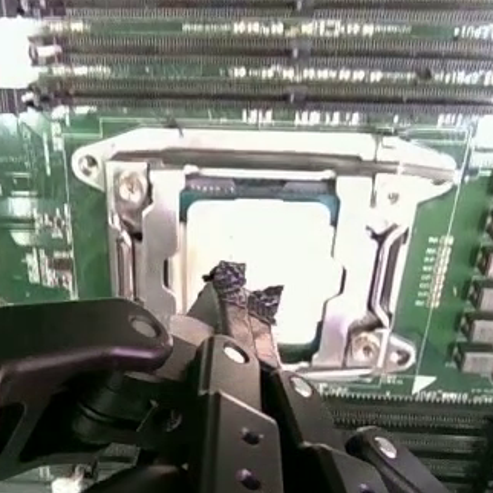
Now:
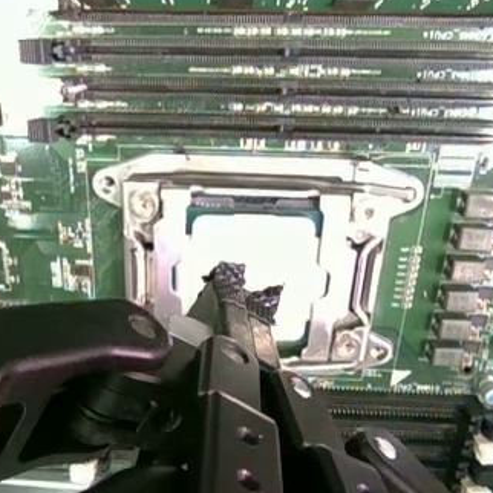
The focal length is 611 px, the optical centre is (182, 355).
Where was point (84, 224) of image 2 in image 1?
[63, 210]
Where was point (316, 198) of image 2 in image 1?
[331, 180]
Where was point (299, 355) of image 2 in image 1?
[309, 361]
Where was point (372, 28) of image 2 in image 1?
out of view
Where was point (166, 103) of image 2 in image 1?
[155, 68]
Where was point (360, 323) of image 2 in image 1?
[380, 325]
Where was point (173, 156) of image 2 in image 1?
[164, 131]
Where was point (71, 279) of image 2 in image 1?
[49, 274]
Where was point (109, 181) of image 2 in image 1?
[90, 161]
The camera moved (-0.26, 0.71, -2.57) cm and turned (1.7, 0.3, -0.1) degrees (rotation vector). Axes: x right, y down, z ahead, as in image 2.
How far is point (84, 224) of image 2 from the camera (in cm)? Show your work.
Match in image 1: (63, 210)
Lens distortion: small
Without the rotation = (63, 210) rotated by (-1.7, -0.3, 0.1) degrees = (61, 229)
Shift in x = 61 - 84 = -23 px
Pixels from centre = 61 - 182 = -121 px
Depth = (focal length * move right - pixels from centre * move ahead) / shift = (611 * (-0.26) - (-121) * (-2.57)) / (-23) = (-158.86 - 310.97) / (-23) = -469.83 / (-23) = 20.4 cm
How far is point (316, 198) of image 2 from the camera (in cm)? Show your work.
Match in image 1: (331, 180)
Lens distortion: small
Without the rotation = (331, 180) rotated by (-1.7, -0.3, 0.1) degrees = (327, 200)
Shift in x = 327 - 316 = 11 px
Pixels from centre = 327 - 182 = 145 px
Depth = (focal length * move right - pixels from centre * move ahead) / shift = (611 * (-0.26) - 145 * (-2.57)) / 11 = (-158.86 - (-372.65)) / 11 = 213.79 / 11 = 19.4 cm
